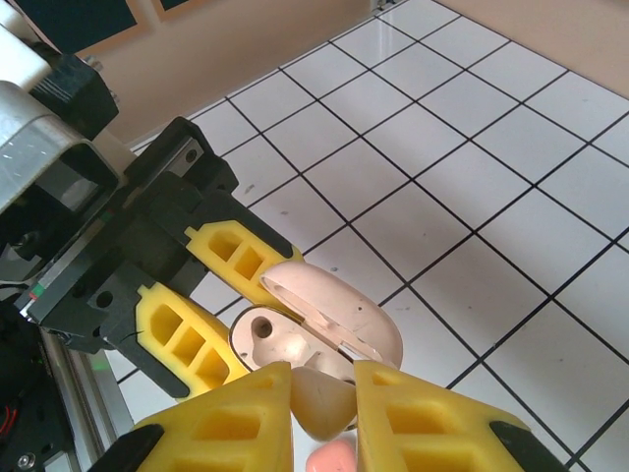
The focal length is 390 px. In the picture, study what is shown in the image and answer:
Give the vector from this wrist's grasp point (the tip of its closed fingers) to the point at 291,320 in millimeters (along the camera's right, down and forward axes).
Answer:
(-10, -7, 38)

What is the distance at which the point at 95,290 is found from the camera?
0.139 metres

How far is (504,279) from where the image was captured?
39.9 cm

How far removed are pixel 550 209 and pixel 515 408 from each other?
0.737 feet

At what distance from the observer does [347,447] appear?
33.0 cm

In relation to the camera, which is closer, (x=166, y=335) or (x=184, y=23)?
(x=166, y=335)

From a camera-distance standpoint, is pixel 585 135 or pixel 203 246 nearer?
pixel 203 246

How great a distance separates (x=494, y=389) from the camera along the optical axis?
1.142 ft

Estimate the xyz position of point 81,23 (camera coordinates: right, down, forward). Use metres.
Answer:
(-0.300, -0.279, 0.495)

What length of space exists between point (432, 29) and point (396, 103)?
0.188m

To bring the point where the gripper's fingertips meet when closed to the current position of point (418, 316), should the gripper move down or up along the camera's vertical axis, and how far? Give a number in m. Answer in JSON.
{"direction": "down", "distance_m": 0.042}

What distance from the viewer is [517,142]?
1.606 feet

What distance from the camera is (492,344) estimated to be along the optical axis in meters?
0.368

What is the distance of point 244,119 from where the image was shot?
1.875 feet

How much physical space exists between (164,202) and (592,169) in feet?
1.640

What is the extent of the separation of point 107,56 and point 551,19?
2.026 feet

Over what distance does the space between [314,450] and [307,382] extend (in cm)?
29.5

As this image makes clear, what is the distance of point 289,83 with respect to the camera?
0.602 metres

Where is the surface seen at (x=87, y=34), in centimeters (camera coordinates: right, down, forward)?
(-29.9, -27.1, 50.7)

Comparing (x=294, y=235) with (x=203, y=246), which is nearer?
(x=203, y=246)

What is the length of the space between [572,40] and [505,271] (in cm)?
36.0

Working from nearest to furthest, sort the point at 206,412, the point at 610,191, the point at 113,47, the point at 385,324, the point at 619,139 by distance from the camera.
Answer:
the point at 206,412 → the point at 385,324 → the point at 610,191 → the point at 619,139 → the point at 113,47

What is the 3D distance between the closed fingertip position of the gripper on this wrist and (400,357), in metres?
0.034

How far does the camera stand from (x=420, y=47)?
1.999ft

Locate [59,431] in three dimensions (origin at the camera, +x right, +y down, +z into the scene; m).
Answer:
(-0.242, 0.181, 0.365)

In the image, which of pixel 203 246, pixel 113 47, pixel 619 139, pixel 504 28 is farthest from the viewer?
pixel 504 28

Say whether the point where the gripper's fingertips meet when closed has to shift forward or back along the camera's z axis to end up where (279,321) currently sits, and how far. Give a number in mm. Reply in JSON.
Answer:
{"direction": "forward", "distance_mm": 39}
